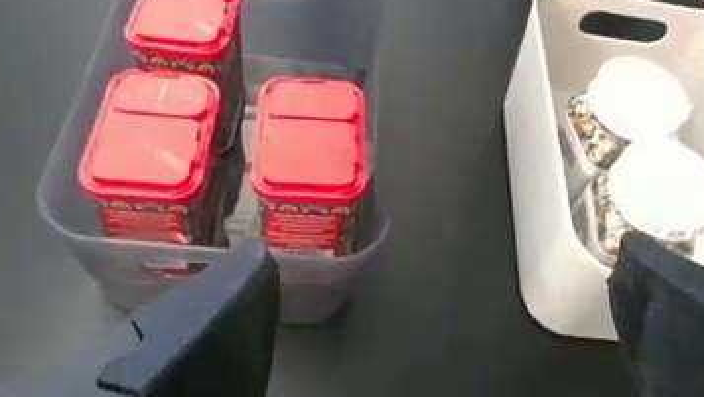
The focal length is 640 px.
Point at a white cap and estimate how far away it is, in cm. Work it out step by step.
Position in the image: (635, 93)
Opposite edges: (600, 72), (677, 130)
Size in the image = √((677 − 600)² + (130 − 72)²) = 96 px
Physical size ≈ 4.5 cm
Distance = focal length × physical size / size in the image = 640 × 4.5 / 96 = 30.0 cm
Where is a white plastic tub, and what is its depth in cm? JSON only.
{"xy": [701, 50], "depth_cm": 41.4}
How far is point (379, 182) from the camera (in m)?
0.380
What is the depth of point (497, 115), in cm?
43.1
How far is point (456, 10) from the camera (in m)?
0.491
